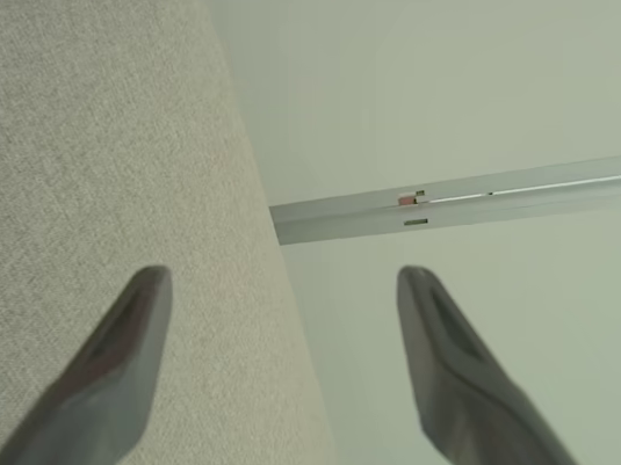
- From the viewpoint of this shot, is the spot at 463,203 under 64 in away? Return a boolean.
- true
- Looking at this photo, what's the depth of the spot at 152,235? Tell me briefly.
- Along the camera's viewing axis, the spot at 152,235 is 265 mm out.
